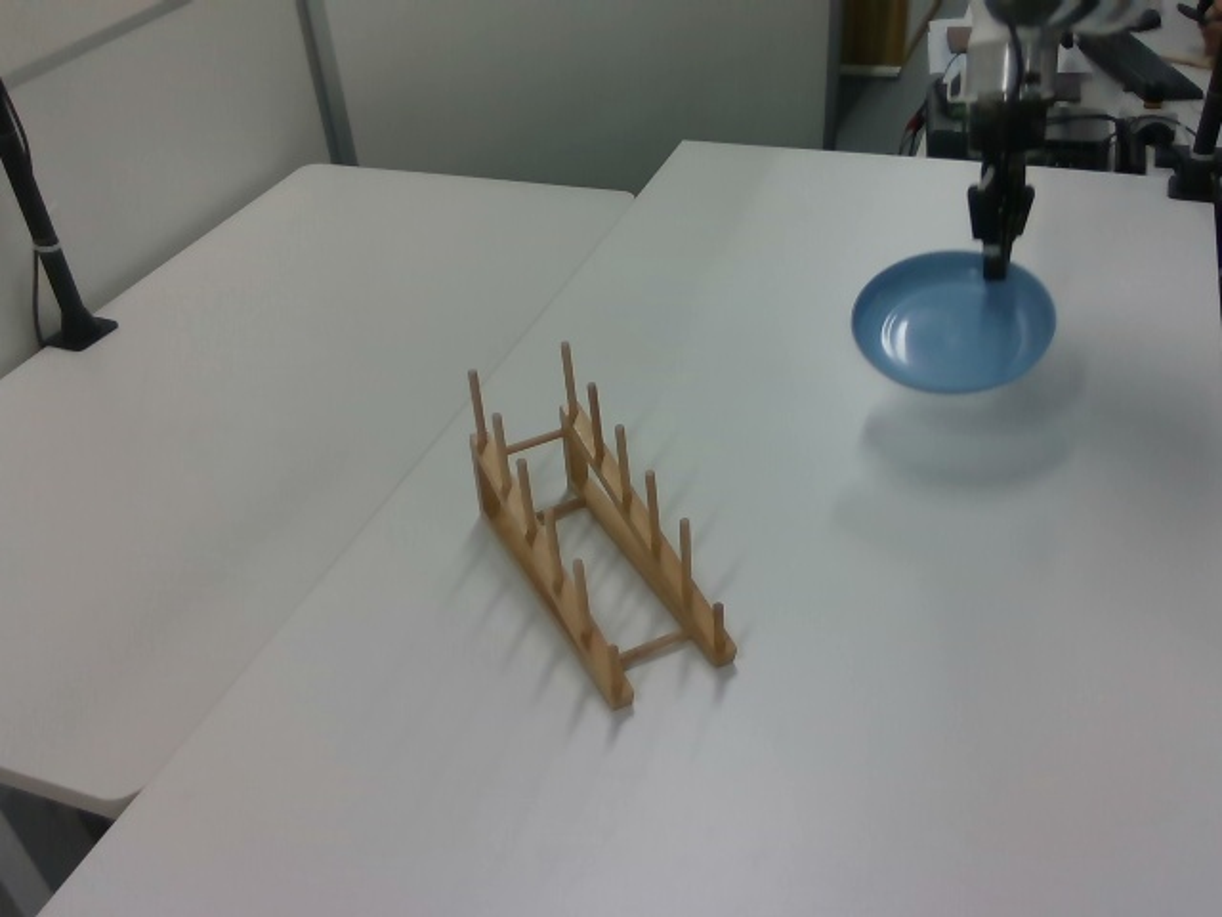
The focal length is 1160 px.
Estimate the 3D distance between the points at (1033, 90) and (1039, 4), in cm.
13.7
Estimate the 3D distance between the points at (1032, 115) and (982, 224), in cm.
11.4
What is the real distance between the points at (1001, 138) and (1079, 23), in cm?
13.3
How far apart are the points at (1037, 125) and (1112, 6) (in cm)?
13.5
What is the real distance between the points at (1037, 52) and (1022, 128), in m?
0.07
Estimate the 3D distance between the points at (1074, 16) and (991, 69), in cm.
11.3
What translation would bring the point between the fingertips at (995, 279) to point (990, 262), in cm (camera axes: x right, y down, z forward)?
-1.1, -1.5, -1.6
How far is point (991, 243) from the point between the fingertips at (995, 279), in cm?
4.3
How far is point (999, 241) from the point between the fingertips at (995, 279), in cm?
4.4
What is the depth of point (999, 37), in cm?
114.3
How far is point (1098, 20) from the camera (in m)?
1.07
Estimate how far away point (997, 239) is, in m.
1.20
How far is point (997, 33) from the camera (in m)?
1.14
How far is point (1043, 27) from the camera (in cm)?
105.9
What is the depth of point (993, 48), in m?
1.15
